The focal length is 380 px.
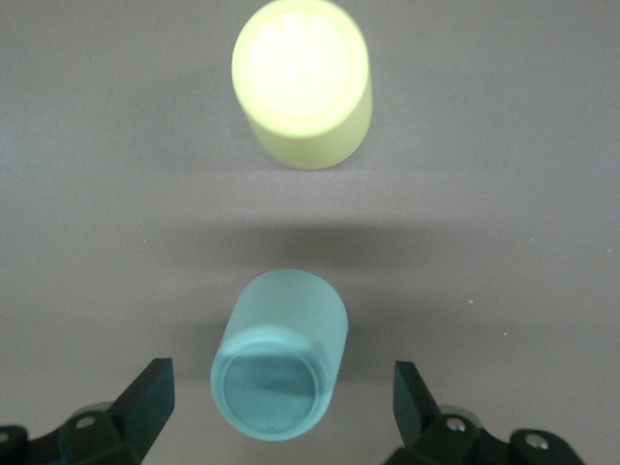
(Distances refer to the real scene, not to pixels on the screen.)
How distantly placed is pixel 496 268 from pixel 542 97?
0.108 m

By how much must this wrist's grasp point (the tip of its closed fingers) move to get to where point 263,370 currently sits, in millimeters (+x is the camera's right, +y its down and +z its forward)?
(-11, 1, 1)

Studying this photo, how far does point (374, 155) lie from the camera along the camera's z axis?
233mm

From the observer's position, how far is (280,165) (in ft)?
0.778

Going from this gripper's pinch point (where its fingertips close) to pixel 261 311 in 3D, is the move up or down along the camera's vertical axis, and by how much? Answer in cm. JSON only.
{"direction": "up", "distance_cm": 2.2}

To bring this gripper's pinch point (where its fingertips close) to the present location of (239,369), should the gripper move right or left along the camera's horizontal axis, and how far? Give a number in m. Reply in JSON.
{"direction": "left", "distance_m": 0.021}

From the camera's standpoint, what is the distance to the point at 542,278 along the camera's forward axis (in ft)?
0.776

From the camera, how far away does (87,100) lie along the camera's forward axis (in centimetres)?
23.8

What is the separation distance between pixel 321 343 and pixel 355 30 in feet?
0.440

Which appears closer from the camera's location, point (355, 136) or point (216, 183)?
point (355, 136)

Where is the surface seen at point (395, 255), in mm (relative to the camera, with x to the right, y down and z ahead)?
(53, 14, 240)

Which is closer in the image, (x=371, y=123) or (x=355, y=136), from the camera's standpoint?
(x=355, y=136)

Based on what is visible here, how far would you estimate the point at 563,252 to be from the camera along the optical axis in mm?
234

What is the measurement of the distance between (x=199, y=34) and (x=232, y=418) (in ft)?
0.719

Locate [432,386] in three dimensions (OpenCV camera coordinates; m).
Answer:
(0.080, 0.101, 0.249)

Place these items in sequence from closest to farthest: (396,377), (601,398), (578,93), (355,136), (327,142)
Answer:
(396,377), (327,142), (355,136), (578,93), (601,398)

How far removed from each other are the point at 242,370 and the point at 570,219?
21.4 centimetres

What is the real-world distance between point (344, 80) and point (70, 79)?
19.2cm

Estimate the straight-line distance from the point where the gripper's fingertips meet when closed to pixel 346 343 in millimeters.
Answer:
92

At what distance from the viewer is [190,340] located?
254 millimetres

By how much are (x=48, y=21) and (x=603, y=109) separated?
34.5cm

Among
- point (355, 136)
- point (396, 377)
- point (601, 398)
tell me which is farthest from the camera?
point (601, 398)

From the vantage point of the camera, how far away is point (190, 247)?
0.246 metres

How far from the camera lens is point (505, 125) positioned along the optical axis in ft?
0.745

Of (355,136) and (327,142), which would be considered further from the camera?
(355,136)

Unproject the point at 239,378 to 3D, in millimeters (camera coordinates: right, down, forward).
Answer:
(-32, 64, 166)

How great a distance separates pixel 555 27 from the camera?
219mm
